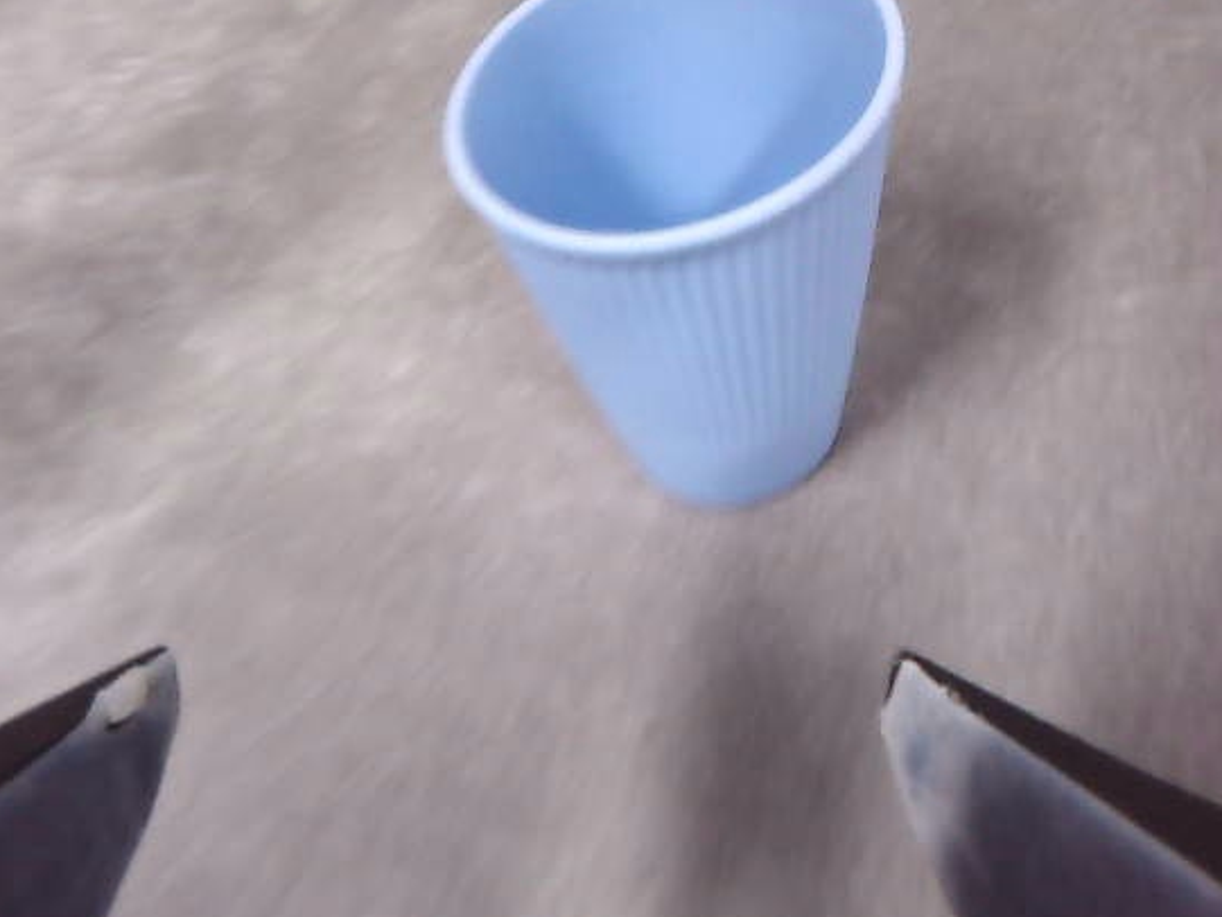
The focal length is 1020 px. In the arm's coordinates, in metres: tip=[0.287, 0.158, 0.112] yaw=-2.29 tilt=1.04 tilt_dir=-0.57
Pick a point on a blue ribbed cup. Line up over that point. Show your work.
Blue ribbed cup: at (667, 129)
Where the gripper would land: (647, 888)
Error right in the picture ≈ 0.024 m
Error up in the picture ≈ 0.141 m
Picture right, in the arm's axes = (cos(yaw), sin(yaw)) = (cos(-2.29), sin(-2.29)) = (-0.659, -0.752)
Picture up, in the arm's axes = (-sin(yaw), cos(yaw)) = (0.752, -0.659)
Move = error right · picture right + error up · picture up = 0.024 · (-0.659, -0.752) + 0.141 · (0.752, -0.659) = (0.090, -0.111) m
New position = tip + move = (0.287, 0.158) + (0.090, -0.111) = (0.377, 0.047) m
Length of the move = √(0.090² + (-0.111)²) = 0.143 m
Lined up before moving (within 0.02 m)? 0.143 ≥ 0.02, so no
